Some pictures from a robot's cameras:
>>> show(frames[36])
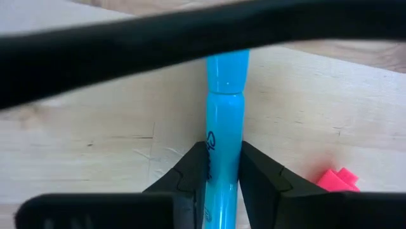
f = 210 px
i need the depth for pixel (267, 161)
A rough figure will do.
8 centimeters.
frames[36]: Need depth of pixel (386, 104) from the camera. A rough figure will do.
10 centimeters.
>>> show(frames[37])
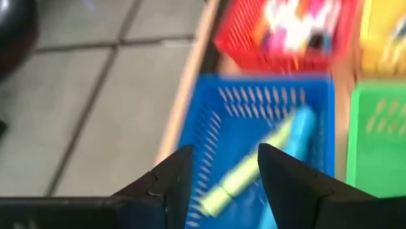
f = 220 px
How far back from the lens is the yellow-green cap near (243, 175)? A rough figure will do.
19 centimeters.
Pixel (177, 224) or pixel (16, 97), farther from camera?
Pixel (16, 97).
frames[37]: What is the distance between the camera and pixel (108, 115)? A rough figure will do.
146 centimeters.
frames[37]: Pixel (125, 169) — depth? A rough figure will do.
122 centimeters.
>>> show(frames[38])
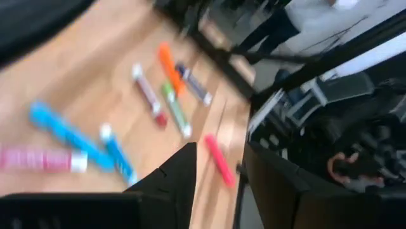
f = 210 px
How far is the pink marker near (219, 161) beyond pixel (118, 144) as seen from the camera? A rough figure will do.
12 centimeters.
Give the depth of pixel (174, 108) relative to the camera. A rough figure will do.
42 centimeters.
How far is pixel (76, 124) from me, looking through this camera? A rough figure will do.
29 centimeters.
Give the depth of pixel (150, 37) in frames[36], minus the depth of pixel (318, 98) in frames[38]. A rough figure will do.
-169 centimeters.
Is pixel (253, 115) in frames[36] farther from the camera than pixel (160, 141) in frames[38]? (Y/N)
N.
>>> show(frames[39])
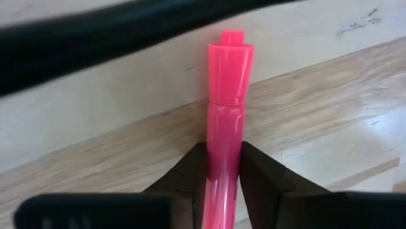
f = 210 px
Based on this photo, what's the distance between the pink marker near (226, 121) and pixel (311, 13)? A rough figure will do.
5 centimeters.
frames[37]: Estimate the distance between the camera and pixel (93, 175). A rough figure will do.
129 centimeters.
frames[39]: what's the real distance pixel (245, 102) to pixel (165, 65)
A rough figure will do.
4 centimeters.
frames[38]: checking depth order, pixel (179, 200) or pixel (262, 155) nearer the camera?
Pixel (179, 200).
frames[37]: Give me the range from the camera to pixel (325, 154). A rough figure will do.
14 centimeters.
